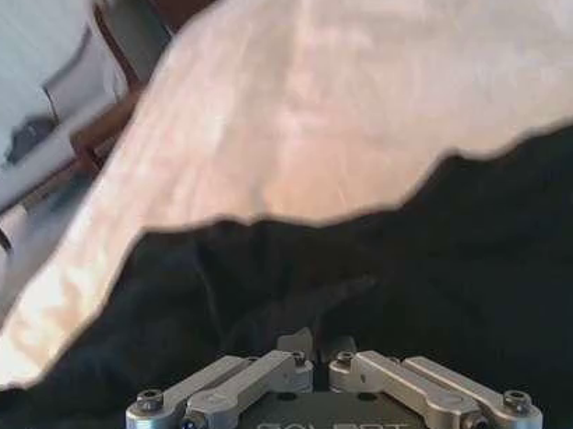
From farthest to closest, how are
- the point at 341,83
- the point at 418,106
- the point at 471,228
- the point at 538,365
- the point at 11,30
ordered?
1. the point at 11,30
2. the point at 341,83
3. the point at 418,106
4. the point at 471,228
5. the point at 538,365

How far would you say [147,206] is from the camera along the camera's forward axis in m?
0.708

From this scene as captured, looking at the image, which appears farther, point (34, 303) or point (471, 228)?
point (34, 303)

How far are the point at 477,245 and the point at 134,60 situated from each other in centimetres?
286.7

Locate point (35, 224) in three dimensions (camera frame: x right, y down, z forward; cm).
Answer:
(-171.2, 6.7, 371.3)

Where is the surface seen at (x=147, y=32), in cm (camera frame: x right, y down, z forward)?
(-78.5, -102.5, 308.2)

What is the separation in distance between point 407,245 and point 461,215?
0.038 metres

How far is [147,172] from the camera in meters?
0.816

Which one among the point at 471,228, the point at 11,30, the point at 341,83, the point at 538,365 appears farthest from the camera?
the point at 11,30

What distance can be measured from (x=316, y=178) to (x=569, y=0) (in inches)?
10.20

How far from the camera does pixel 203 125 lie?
796mm

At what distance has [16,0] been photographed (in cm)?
334.7

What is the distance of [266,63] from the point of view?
2.711 ft

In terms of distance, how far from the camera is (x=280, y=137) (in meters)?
0.613

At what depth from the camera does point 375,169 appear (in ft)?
1.519

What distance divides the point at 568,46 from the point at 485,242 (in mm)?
202

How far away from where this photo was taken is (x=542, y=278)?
0.927ft

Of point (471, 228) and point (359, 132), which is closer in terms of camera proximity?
point (471, 228)

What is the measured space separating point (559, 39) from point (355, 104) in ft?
0.649

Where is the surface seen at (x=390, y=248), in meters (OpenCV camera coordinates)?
(0.066, 0.022, 0.351)

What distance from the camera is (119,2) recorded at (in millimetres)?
2790

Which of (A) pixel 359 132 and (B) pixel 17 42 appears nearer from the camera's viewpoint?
(A) pixel 359 132

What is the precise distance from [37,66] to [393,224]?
12.412 ft
